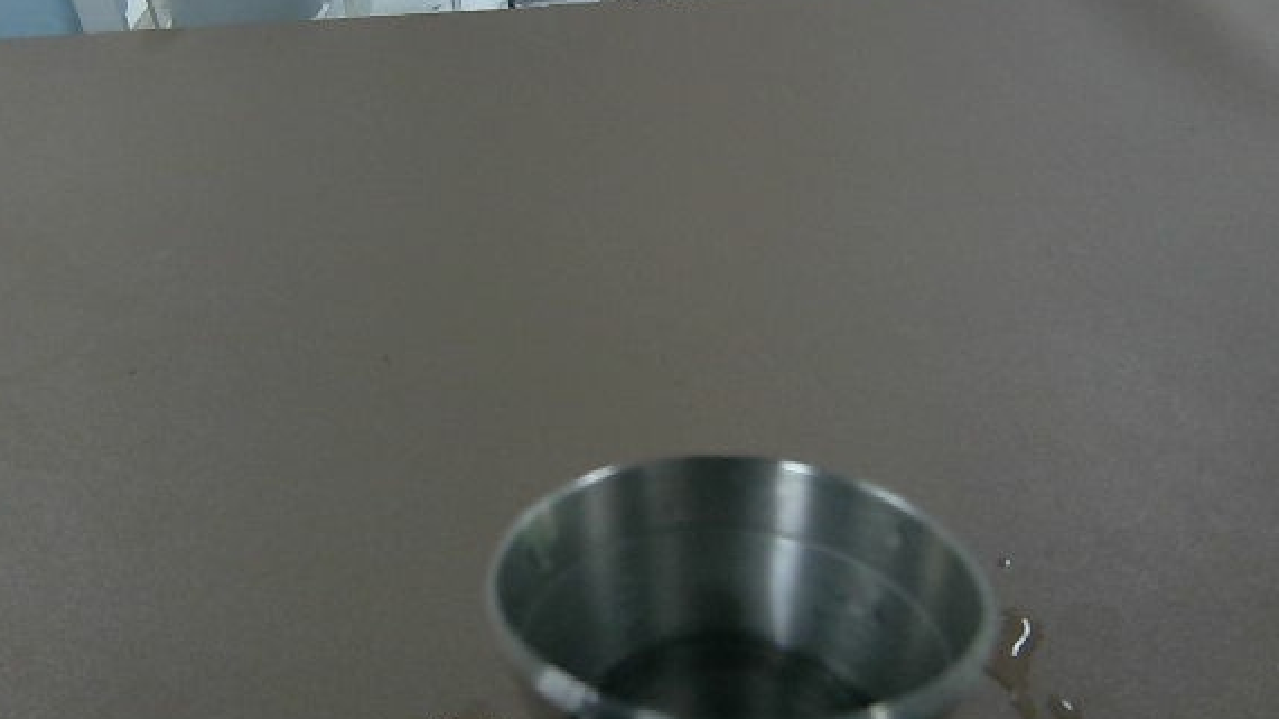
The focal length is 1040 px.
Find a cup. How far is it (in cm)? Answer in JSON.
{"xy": [738, 626], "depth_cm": 22.4}
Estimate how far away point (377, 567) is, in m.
0.239
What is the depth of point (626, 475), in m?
0.240
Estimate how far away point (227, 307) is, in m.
0.312
